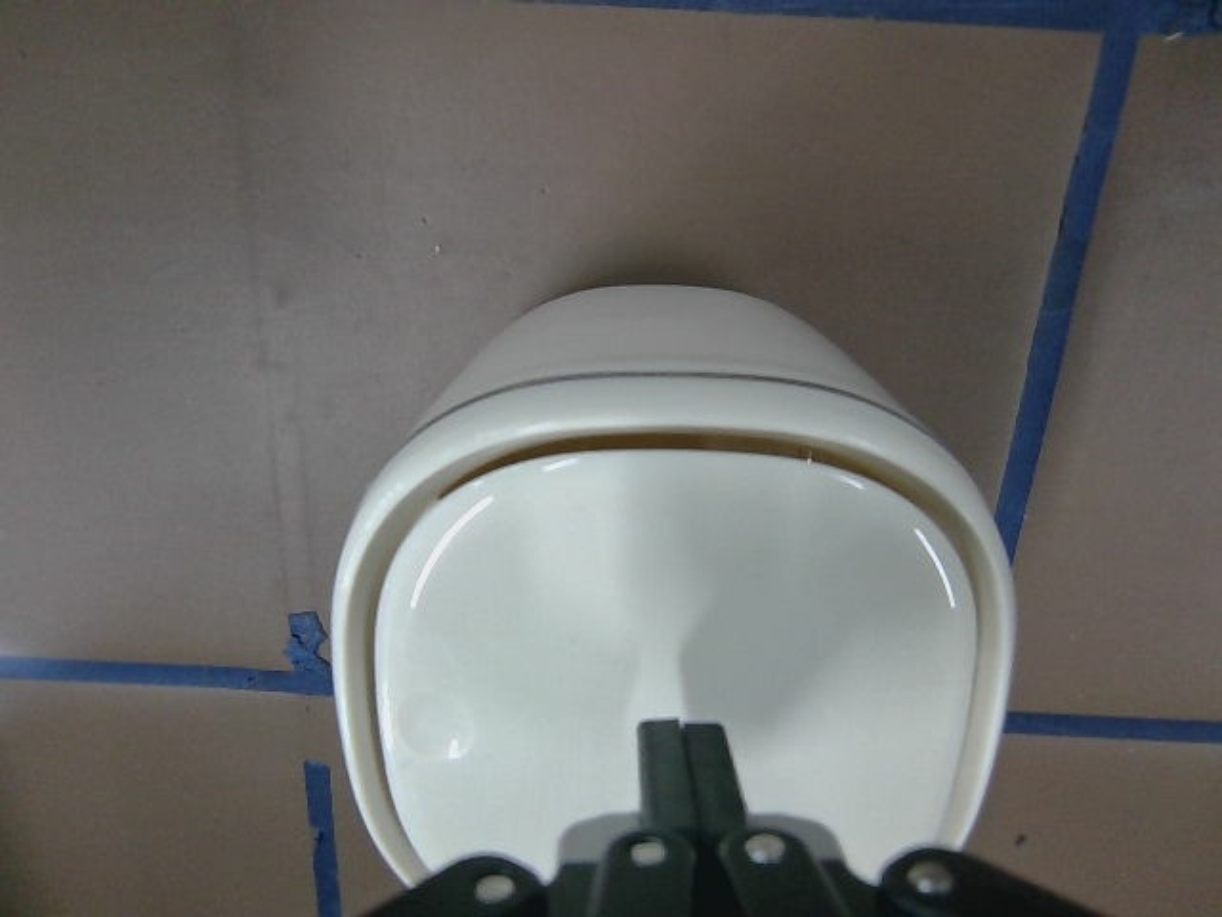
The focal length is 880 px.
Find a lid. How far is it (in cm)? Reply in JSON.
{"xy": [579, 597], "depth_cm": 15.8}
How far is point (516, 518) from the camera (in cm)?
15.2
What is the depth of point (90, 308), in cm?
28.0
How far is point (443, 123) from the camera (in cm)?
25.7
